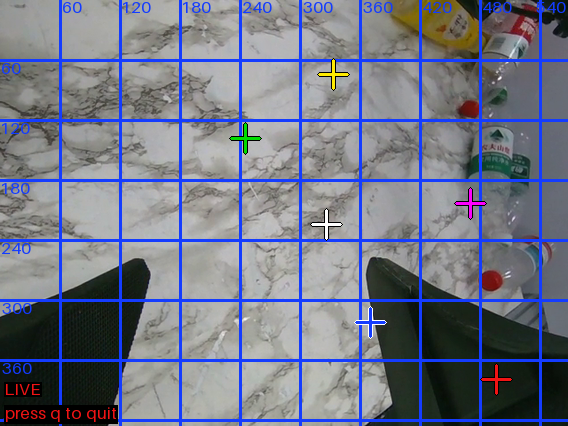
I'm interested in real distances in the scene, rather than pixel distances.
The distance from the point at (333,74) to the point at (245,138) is 7 inches.
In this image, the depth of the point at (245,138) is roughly 16 inches.
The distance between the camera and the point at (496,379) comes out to 3 inches.
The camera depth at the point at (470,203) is 27 inches.
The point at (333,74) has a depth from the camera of 20 inches.
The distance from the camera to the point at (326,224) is 18 inches.
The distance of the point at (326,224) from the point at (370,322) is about 5 inches.
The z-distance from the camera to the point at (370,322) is 19 inches.
